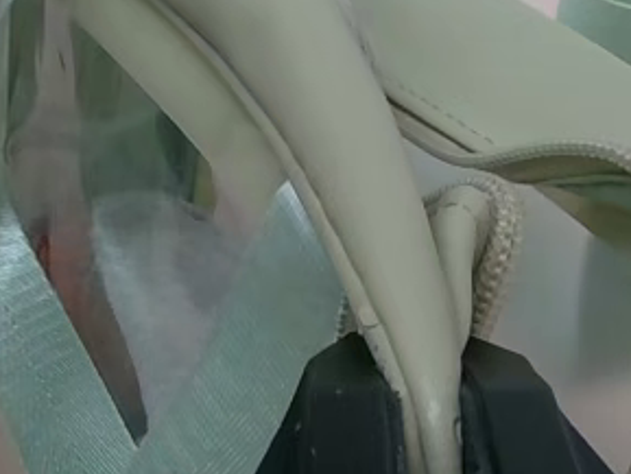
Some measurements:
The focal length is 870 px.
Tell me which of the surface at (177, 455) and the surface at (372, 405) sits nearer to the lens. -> The surface at (372, 405).
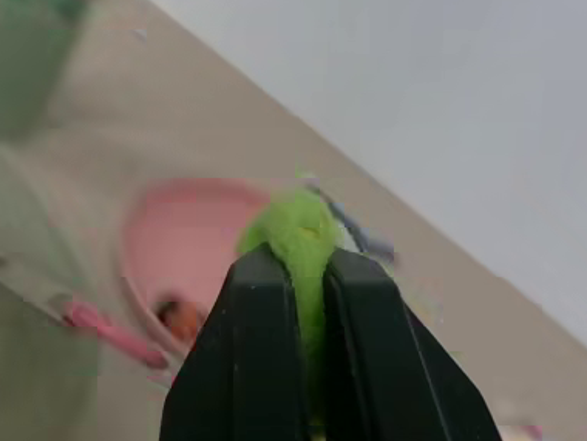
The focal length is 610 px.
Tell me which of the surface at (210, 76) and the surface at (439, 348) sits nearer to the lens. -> The surface at (439, 348).
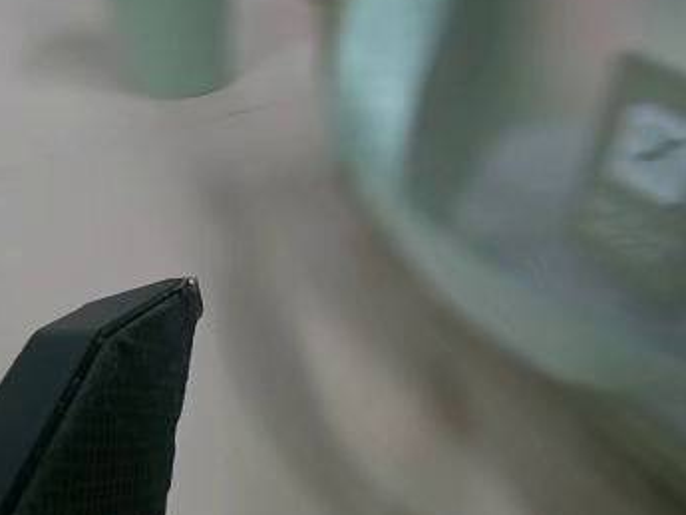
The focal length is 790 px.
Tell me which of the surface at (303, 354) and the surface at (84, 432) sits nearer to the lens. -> The surface at (84, 432).
